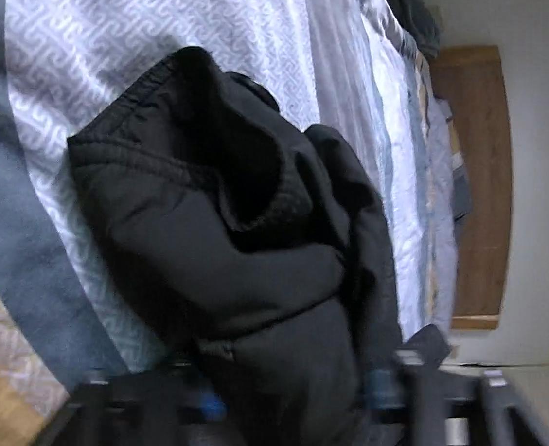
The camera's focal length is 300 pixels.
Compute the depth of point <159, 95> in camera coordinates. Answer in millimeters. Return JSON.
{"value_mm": 89}
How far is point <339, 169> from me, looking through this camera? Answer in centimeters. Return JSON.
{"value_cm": 11.0}
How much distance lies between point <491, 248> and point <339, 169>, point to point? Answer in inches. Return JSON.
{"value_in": 74.1}
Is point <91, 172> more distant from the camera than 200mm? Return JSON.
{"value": false}
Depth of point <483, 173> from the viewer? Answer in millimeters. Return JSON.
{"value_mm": 1355}
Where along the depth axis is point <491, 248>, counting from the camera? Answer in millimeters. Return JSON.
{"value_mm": 1463}
